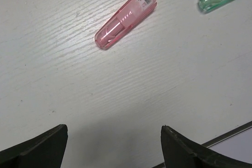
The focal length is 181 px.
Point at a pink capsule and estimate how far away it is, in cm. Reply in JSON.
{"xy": [125, 22], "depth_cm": 21.0}
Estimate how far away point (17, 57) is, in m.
0.220
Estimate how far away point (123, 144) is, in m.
0.251
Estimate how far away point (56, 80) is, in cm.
22.8
